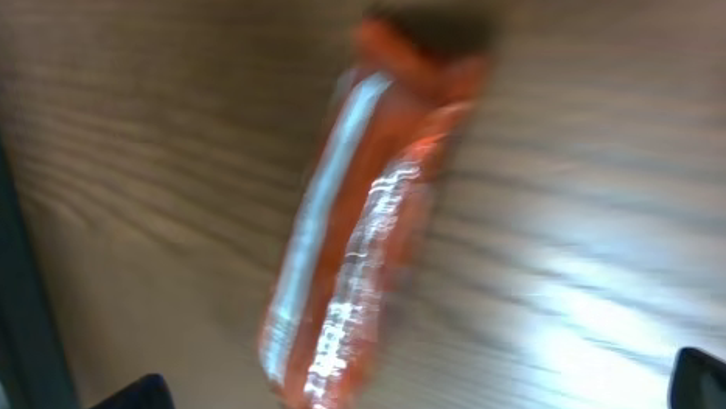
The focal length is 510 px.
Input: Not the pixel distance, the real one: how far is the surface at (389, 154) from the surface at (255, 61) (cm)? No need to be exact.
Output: 8 centimeters
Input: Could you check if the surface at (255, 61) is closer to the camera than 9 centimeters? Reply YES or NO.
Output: NO
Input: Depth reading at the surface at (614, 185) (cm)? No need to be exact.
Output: 14 centimeters
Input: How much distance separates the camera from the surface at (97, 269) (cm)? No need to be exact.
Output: 34 centimeters
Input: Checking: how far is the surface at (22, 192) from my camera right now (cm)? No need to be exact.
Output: 37 centimeters
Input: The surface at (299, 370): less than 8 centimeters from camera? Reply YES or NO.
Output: NO
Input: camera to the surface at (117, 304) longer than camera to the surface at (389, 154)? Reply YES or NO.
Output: YES
